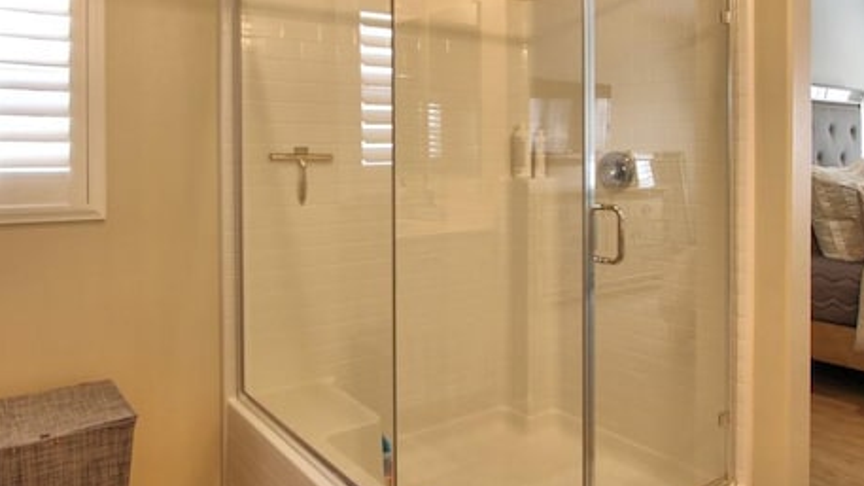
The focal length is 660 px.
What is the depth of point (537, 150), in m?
2.600
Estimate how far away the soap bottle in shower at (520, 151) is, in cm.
262.5
